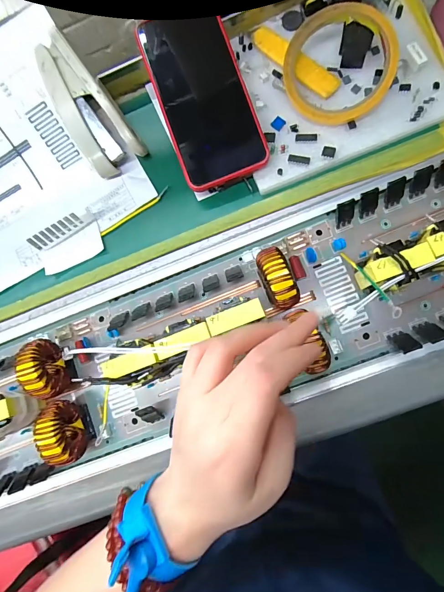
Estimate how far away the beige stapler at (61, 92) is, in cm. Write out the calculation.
Edges: (53, 25), (144, 157)
True size ≈ 14.5 cm
Size in pixels = √((144 − 53)² + (157 − 25)²) = 160 px
Focal length ≈ 340 px
Depth = focal length × true size ÷ size in pixels = 340 × 14.5 ÷ 160 = 30.8 cm
